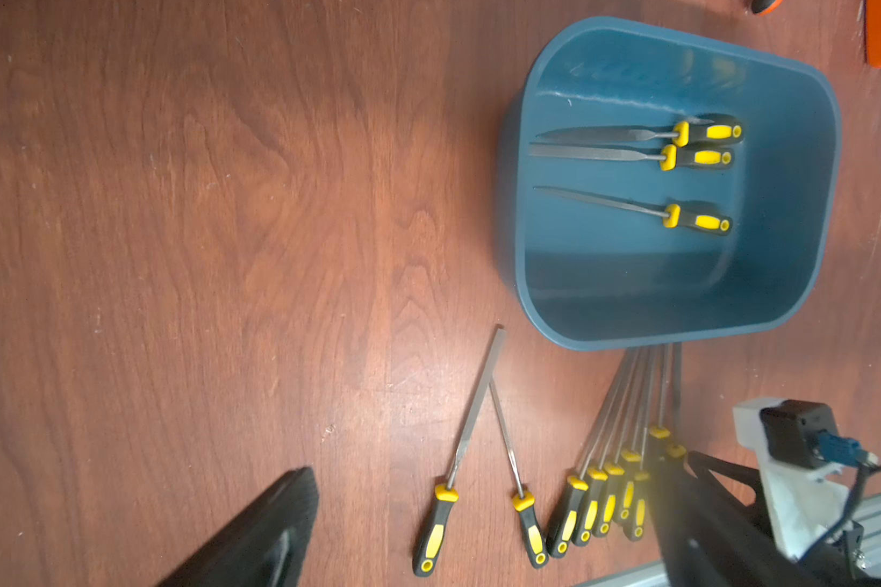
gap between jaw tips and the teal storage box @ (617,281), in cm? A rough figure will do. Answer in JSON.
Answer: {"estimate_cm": 22}
